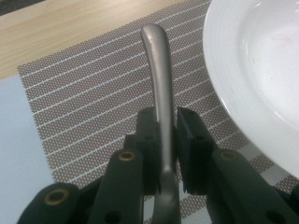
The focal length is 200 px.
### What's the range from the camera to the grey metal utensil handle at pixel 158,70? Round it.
0.11 metres

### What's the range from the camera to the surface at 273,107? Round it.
0.16 metres

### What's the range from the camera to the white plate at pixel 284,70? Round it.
0.18 metres

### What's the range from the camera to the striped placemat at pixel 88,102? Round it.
0.17 metres

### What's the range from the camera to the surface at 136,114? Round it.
0.17 metres

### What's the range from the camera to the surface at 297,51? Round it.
0.18 metres

